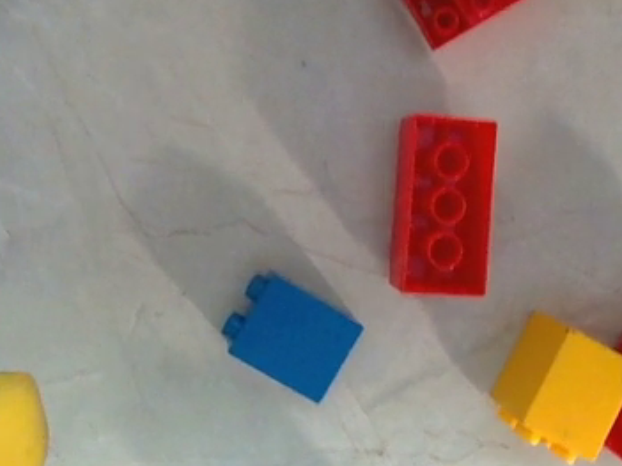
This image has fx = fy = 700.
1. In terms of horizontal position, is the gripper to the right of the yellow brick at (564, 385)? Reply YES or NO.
NO
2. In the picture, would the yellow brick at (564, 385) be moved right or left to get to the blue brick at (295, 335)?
left
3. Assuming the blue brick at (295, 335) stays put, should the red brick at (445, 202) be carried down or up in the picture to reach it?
down
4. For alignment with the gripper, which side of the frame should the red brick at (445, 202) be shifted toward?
left
